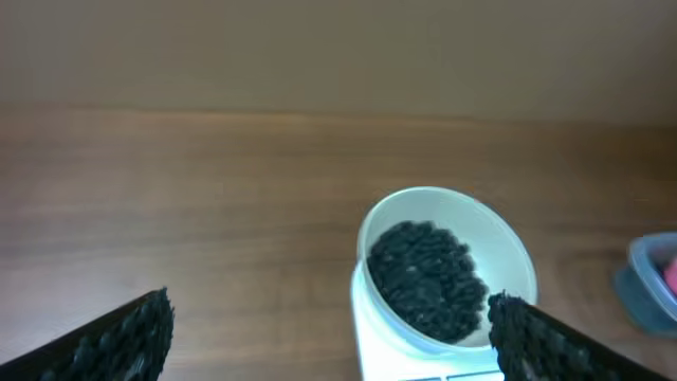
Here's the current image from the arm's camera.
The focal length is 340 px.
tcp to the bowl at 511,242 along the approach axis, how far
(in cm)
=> 22.2 cm or so.
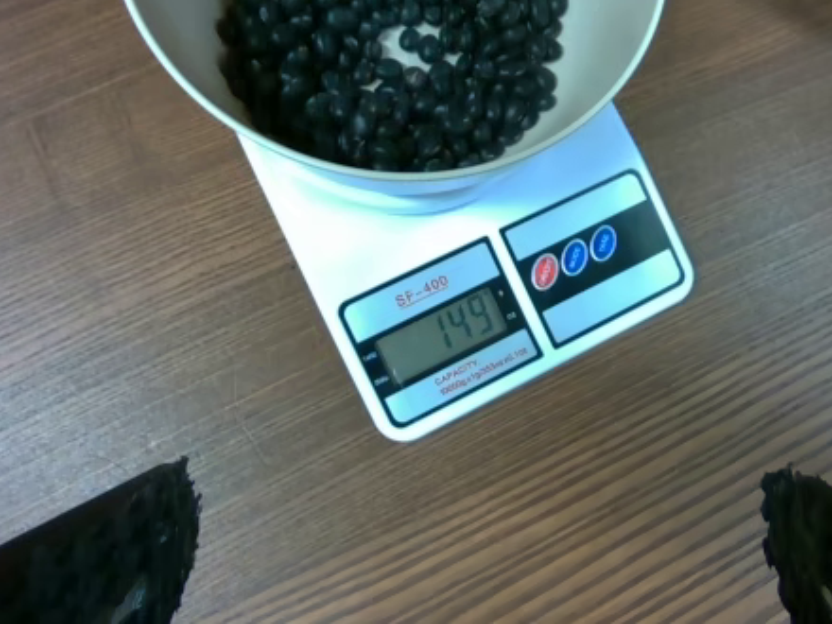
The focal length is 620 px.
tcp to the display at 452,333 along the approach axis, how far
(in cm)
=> 14.9 cm or so.
